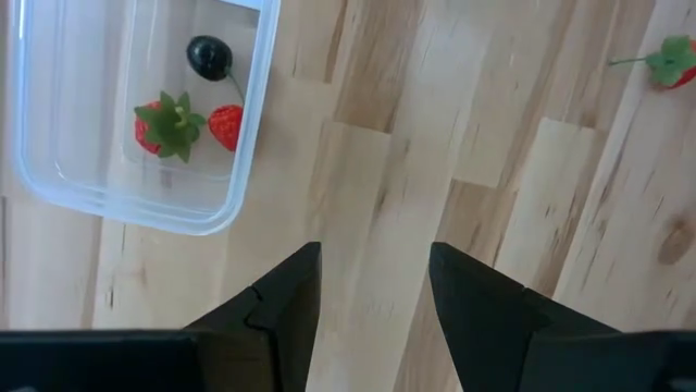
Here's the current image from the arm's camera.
teleop check: sideways distance from claw to the red strawberry at (225, 118)? Use centimetres.

Left by 8.5 centimetres

Given the wrist camera frame, should the end effector be moved up or down to point directly at the tupperware?

Up

How far ahead of the fingertips is the tupperware, measured along the gripper's pointing direction? Use centimetres.

~14.1 centimetres

What distance along the pointing axis separates the jaws from the red strawberry at (225, 118)? Use centimetres.

~11.6 centimetres

Up-down offset from the TCP line to the red strawberry at (225, 118), per the wrist camera? Use centimetres.

Up by 2.9 centimetres

sideways move needed to align with the tupperware? Use centimetres.

Left by 17.0 centimetres

